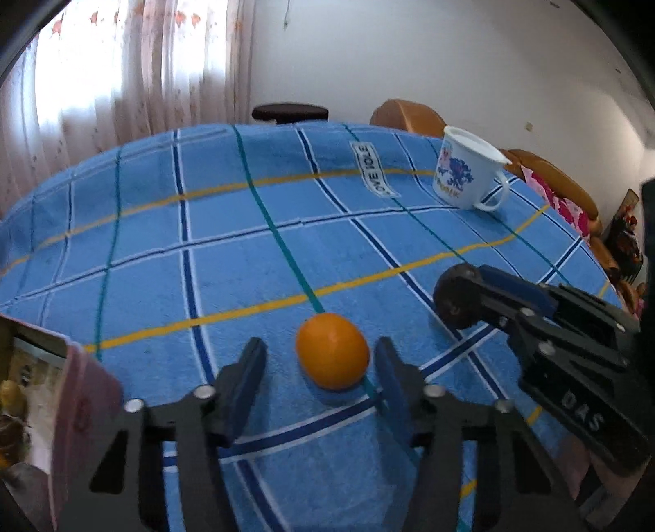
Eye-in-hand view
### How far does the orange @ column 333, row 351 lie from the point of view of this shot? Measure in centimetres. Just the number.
11.0

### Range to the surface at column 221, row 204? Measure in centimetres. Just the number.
22.6

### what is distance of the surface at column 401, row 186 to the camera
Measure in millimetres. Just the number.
306

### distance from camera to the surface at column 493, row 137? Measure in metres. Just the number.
1.788

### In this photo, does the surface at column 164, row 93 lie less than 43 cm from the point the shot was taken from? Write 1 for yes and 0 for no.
0

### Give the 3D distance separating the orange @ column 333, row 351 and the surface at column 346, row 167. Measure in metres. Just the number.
0.247

